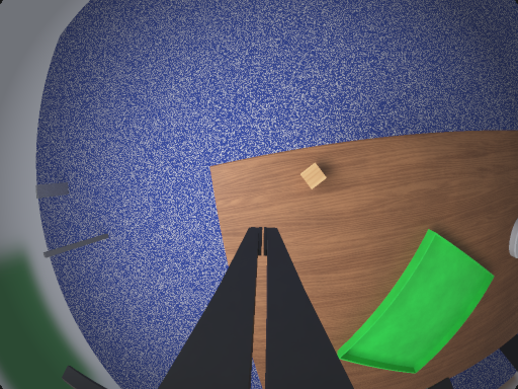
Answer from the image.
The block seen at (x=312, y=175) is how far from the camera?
23.0 centimetres
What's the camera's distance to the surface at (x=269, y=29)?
91.5 centimetres
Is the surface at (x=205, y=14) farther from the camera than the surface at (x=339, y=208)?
yes
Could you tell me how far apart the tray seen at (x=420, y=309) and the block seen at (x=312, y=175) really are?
30.1 centimetres
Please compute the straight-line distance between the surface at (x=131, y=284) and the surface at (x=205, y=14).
223.4 centimetres
